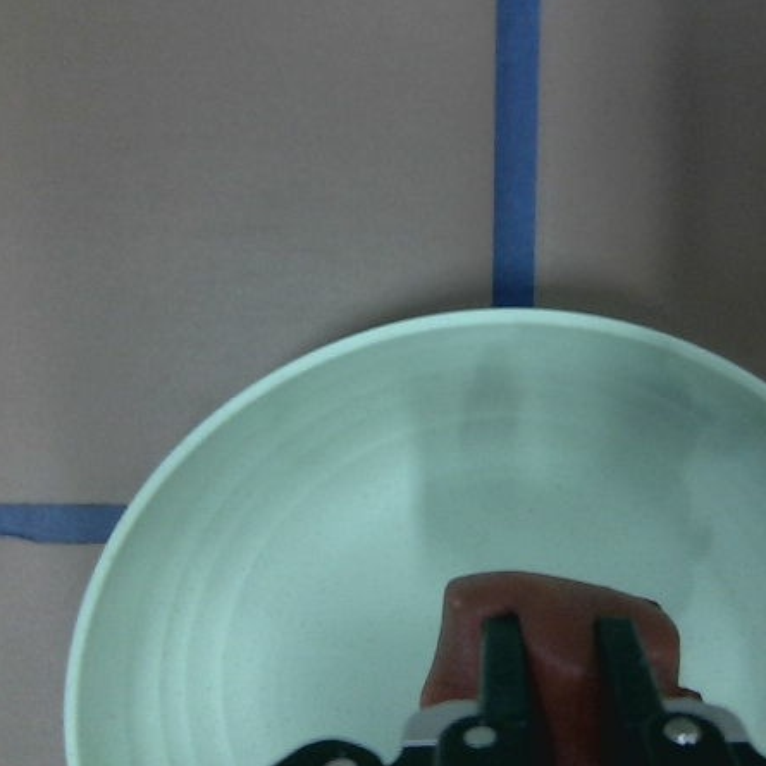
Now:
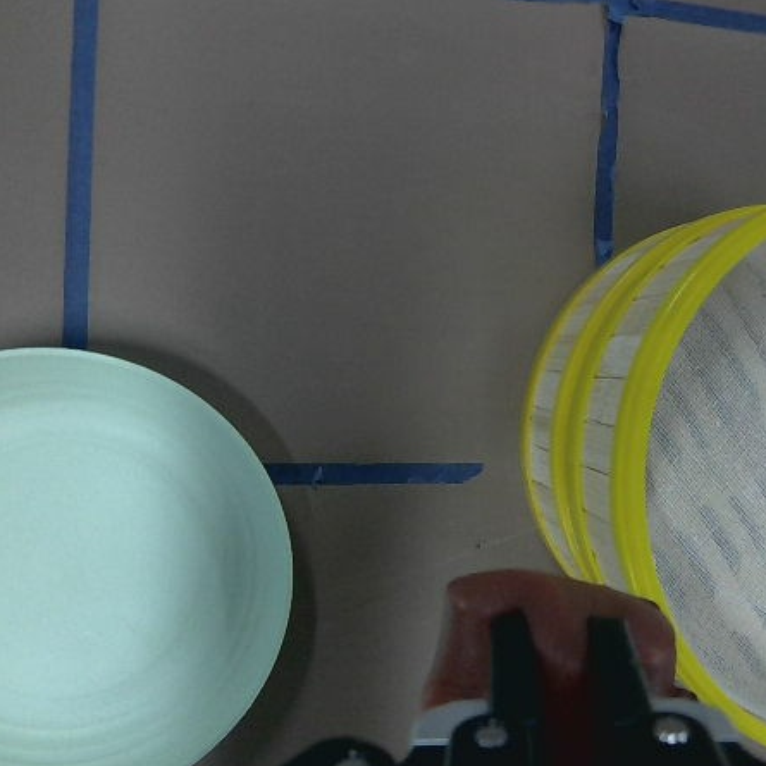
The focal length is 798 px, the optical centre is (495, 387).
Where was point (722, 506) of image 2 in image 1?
out of view
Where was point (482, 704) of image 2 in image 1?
on the gripper
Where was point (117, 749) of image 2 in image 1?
out of view
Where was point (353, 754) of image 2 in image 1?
on the gripper
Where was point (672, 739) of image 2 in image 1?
on the gripper
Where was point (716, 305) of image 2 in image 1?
out of view
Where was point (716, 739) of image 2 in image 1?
on the gripper
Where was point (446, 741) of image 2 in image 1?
on the gripper
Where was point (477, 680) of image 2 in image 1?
on the gripper
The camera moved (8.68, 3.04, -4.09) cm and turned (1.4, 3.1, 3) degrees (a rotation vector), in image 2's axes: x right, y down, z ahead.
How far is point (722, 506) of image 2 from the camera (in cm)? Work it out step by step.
In image 1: out of view, so can't triangulate
Estimated depth ≈ 32.3 cm
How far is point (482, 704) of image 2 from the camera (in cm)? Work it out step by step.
In image 1: it moves with the camera, so can't triangulate
Estimated depth ≈ 12.9 cm
